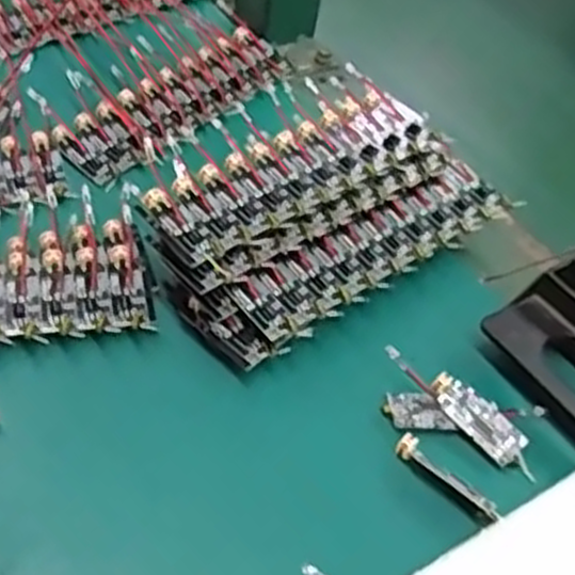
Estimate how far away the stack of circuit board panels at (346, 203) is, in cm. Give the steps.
Opposite edges: (171, 302), (442, 135)
True size ≈ 15.2 cm
Size in pixels = √((442 − 171)² + (302 − 135)²) = 318 px
Focal length ≈ 860 px
Depth = focal length × true size / size in pixels = 860 × 15.2 / 318 = 41.1 cm
